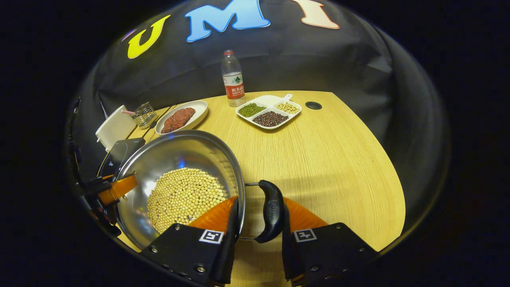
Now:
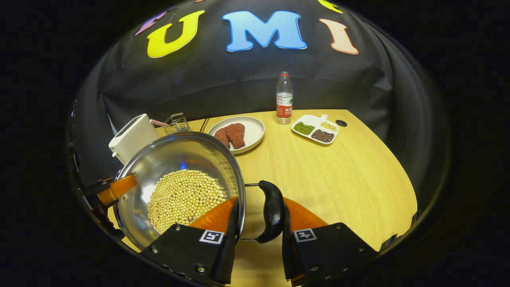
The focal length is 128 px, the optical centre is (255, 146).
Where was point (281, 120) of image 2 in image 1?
[234, 102]
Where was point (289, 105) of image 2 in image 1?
[235, 84]
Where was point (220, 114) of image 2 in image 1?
[184, 101]
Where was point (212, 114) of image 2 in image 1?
[178, 101]
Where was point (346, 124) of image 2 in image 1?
[320, 107]
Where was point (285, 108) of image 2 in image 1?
[231, 88]
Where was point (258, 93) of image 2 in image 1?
[218, 77]
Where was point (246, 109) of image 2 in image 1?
[208, 94]
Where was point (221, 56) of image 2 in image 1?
[183, 47]
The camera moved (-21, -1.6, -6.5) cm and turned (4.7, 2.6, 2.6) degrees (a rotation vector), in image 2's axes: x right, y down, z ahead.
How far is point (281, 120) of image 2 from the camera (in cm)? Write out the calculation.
Match in image 1: (234, 102)
Lens distortion: too large to triangulate
Estimated depth ≈ 48.4 cm
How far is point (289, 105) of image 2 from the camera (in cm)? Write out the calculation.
Match in image 1: (235, 84)
Lens distortion: too large to triangulate
Estimated depth ≈ 43.4 cm
